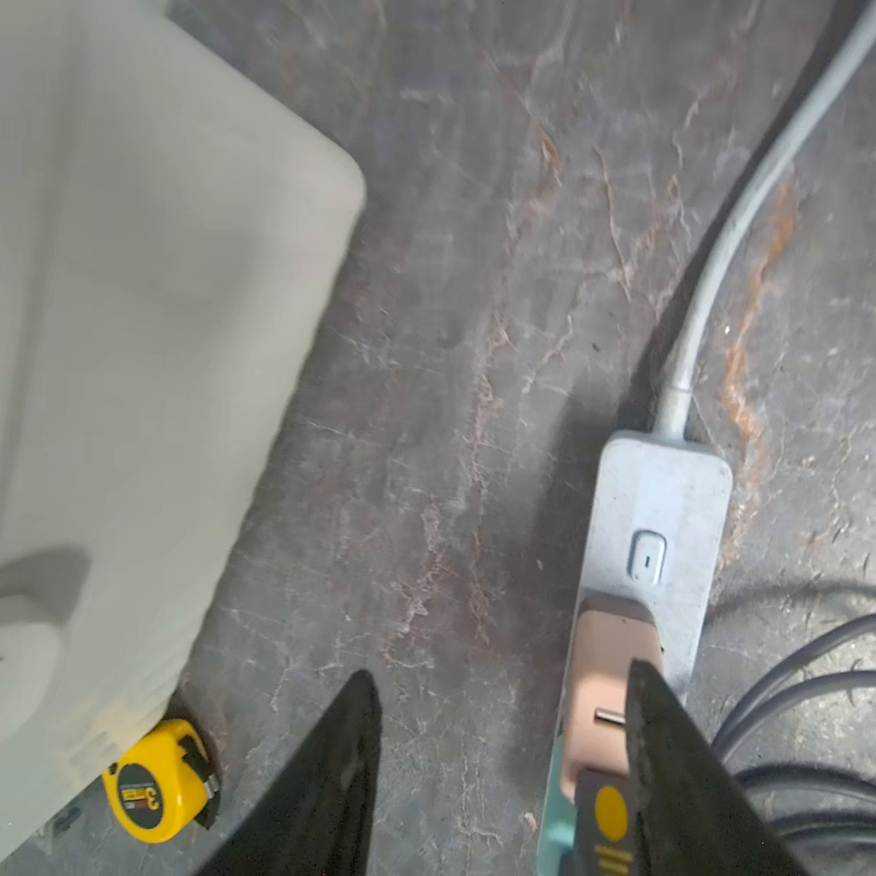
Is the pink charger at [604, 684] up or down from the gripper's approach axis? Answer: down
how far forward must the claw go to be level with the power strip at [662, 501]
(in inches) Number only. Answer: 3.1
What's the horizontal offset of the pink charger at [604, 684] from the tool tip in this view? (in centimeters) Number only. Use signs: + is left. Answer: -3.0
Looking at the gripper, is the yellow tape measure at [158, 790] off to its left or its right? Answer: left
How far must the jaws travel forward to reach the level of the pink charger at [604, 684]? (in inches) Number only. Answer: 1.2
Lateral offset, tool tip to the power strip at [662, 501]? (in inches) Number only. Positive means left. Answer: -2.3
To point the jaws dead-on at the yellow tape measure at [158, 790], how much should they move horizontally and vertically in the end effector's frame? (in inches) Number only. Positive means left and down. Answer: (7.2, 7.7)
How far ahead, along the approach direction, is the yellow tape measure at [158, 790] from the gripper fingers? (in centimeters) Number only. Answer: 8.9
